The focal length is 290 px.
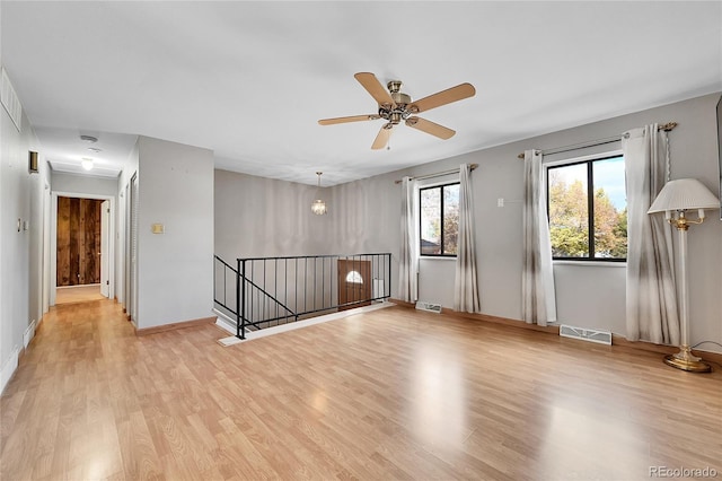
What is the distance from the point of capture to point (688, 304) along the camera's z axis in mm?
2957

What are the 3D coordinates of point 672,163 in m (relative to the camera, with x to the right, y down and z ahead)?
(3.28, -0.81, 3.06)

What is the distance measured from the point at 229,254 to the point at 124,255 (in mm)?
1750

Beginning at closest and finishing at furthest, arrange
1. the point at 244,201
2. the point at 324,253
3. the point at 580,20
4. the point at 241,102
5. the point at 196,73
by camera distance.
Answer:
the point at 580,20
the point at 196,73
the point at 241,102
the point at 244,201
the point at 324,253

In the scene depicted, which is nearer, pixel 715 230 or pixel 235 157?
pixel 715 230

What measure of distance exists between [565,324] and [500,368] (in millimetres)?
1615

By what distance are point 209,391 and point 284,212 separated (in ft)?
16.5

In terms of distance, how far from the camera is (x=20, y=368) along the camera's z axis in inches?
110

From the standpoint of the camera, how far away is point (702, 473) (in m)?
1.52

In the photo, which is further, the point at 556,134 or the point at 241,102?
the point at 556,134

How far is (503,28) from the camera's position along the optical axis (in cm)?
199

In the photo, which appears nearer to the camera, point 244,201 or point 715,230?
point 715,230

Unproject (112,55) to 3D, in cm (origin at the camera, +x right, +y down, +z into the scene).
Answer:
(-192, -142, 224)

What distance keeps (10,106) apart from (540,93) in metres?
4.94

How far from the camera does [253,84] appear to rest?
2654mm

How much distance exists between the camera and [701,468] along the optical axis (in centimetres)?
156

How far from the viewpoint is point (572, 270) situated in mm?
3744

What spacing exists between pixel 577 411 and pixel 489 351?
1183mm

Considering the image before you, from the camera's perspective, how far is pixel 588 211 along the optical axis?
12.2 ft

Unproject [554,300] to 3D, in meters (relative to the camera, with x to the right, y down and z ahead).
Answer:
(2.54, 0.79, 3.83)

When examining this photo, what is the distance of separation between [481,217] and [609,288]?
5.95 ft

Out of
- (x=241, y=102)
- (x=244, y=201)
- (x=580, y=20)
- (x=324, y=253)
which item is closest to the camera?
(x=580, y=20)

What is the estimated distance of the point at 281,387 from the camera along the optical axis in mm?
2441
